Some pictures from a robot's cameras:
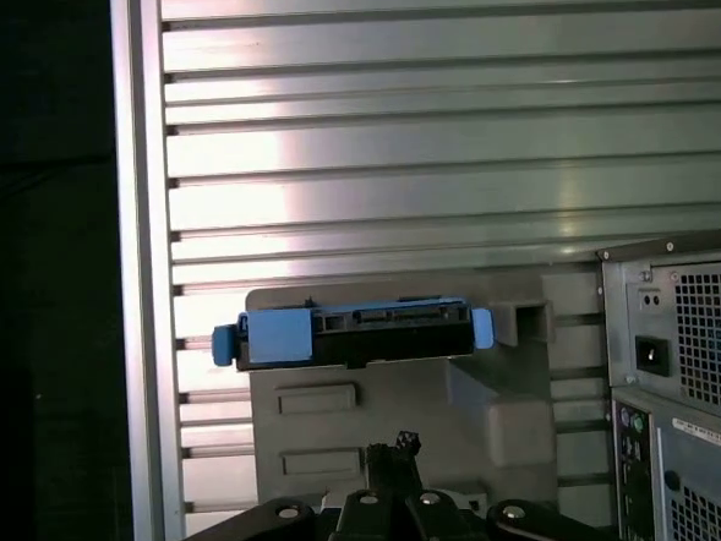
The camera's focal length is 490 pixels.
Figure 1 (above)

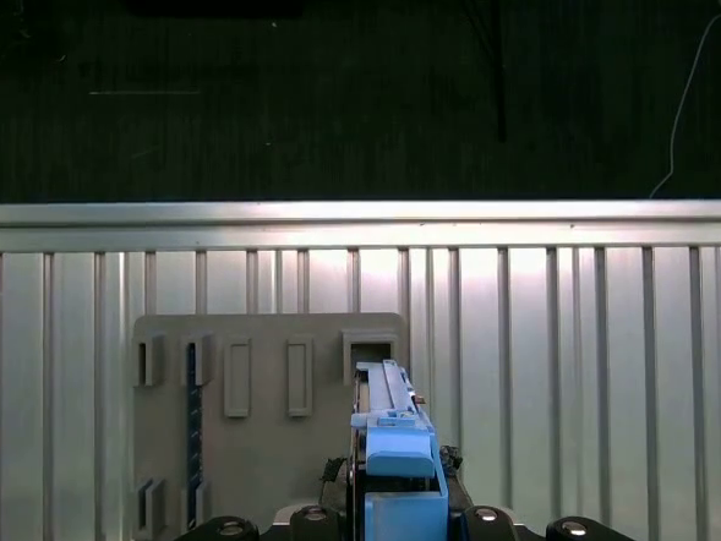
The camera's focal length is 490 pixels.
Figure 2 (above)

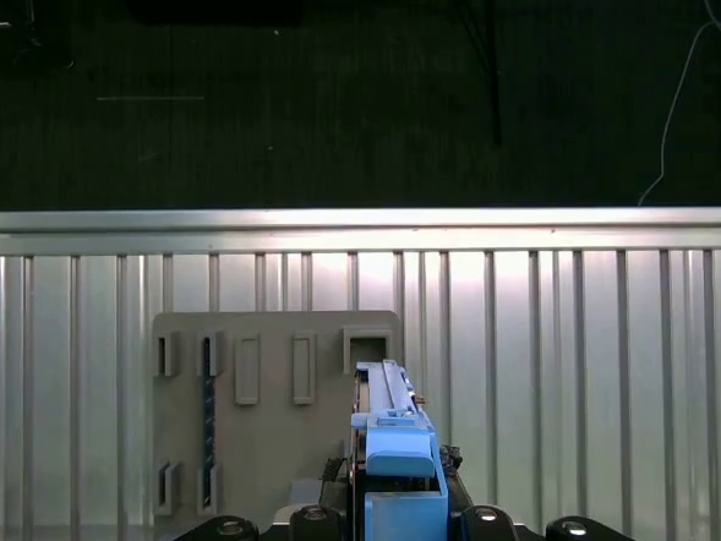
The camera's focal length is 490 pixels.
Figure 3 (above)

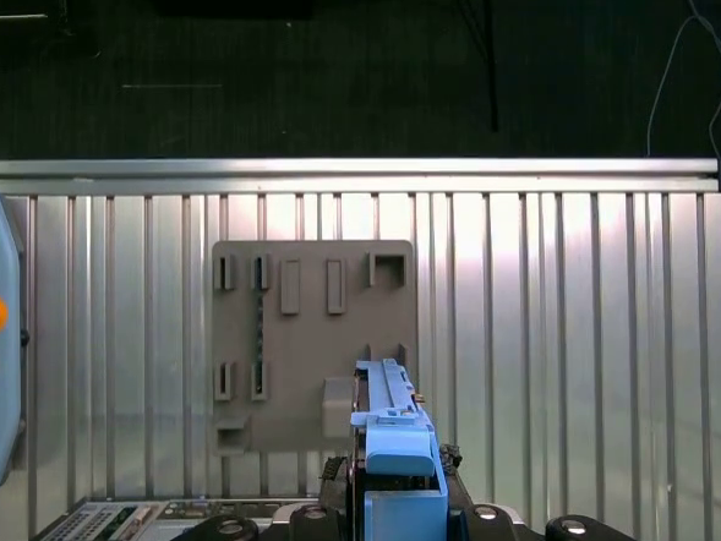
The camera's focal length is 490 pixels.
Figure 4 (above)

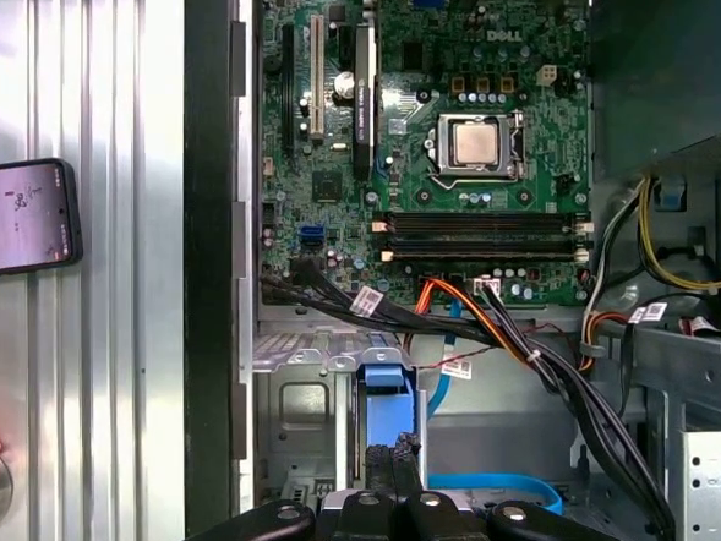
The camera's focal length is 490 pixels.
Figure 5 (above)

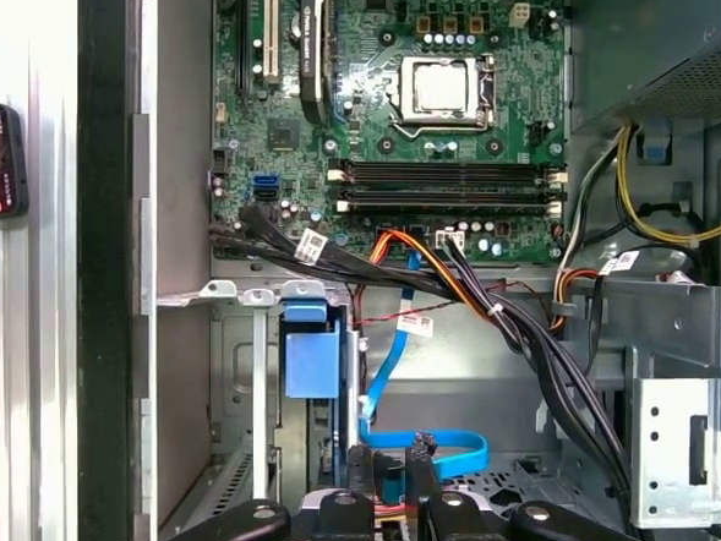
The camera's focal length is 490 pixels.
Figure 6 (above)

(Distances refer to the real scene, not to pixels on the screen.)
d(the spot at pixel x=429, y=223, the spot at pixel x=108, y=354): 21.6 cm
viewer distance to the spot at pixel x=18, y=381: 34.8 cm
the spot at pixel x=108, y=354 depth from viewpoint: 17.6 cm
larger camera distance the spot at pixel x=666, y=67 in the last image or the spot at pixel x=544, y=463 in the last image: the spot at pixel x=544, y=463 in the last image
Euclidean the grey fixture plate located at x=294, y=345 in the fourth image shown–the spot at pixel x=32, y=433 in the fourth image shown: 28.5 cm
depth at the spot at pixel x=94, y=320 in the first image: 114.4 cm
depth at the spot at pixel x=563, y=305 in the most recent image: 30.8 cm
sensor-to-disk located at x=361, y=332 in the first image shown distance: 20.5 cm
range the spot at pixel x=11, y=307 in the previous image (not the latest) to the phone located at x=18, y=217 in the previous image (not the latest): 7.0 cm
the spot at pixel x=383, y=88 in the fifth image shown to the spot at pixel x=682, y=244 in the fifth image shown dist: 26.0 cm
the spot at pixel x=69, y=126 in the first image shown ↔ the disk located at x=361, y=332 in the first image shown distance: 125.2 cm
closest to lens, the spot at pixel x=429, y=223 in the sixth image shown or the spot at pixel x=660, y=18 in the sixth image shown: the spot at pixel x=660, y=18 in the sixth image shown
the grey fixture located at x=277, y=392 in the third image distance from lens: 40.4 cm
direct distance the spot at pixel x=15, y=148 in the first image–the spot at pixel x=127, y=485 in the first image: 85.3 cm
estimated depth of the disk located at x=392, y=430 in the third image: 14.3 cm
